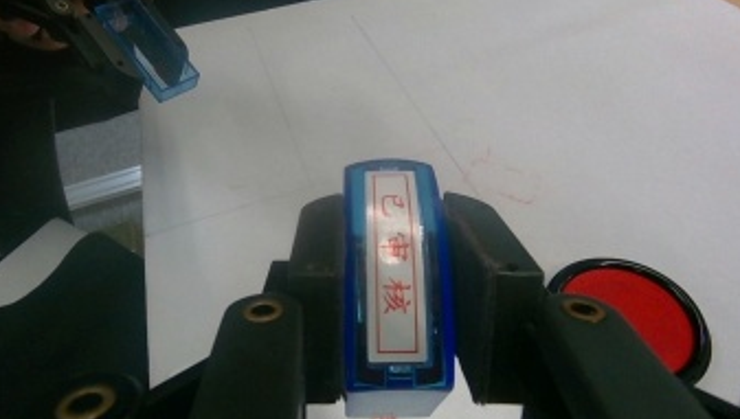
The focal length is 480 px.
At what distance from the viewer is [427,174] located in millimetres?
98

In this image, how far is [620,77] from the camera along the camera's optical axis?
1.180 ft

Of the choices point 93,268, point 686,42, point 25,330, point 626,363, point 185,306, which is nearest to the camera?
point 626,363

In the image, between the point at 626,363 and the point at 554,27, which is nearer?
the point at 626,363

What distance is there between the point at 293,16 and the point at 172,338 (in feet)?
1.080

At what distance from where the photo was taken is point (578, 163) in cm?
30.4

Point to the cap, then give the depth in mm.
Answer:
(150, 49), 230 mm

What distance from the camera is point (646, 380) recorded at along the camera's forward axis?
5.8 cm

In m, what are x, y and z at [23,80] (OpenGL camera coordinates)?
(-0.229, 0.086, -0.303)

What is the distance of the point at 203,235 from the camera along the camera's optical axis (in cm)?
28.4

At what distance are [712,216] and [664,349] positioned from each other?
10.5 centimetres

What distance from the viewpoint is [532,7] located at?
1.421 ft

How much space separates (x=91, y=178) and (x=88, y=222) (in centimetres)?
17.4

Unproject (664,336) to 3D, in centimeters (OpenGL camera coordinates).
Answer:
(12.8, -5.6, -21.3)

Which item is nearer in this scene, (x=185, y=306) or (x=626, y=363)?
(x=626, y=363)

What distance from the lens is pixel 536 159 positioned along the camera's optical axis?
309 millimetres

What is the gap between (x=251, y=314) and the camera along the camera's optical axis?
2.71 inches

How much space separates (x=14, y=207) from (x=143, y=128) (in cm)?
13.7
